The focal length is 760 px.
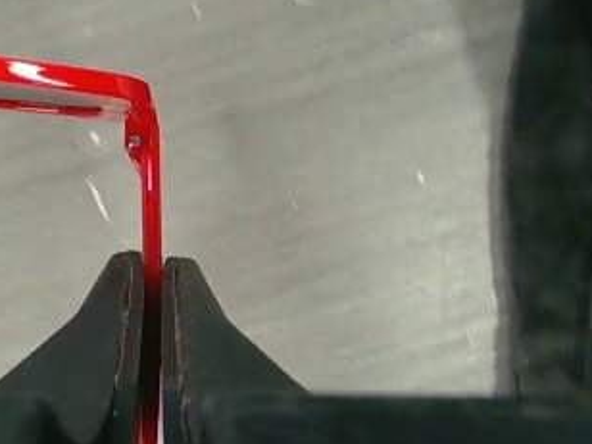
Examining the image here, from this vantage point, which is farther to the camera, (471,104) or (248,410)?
(471,104)

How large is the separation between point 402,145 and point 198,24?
3.54 inches

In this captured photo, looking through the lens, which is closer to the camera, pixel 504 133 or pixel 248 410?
pixel 248 410

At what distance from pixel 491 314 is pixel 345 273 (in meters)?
0.06

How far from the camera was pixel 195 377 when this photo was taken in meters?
0.09

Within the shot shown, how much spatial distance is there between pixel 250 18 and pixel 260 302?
0.11m

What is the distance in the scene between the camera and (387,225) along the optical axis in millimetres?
295

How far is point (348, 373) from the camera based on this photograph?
29.6 cm

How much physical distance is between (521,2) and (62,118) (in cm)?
17.9

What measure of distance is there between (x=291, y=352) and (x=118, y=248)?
0.08 metres

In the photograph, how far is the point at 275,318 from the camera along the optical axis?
0.29 meters

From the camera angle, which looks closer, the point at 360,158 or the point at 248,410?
the point at 248,410

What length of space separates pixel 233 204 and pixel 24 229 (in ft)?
0.27

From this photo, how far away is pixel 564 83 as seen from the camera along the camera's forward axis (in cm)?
28.2

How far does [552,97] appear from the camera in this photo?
0.28 meters

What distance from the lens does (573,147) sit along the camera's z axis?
0.919 feet

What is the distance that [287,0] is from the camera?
0.29 meters

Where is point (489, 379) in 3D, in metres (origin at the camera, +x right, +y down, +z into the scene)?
(0.070, 0.058, 0.300)

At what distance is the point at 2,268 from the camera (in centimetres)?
28.6

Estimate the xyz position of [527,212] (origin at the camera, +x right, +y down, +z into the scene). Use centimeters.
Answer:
(7.9, -0.4, 28.1)

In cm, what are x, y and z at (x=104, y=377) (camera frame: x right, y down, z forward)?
(-2.2, 1.8, 8.6)
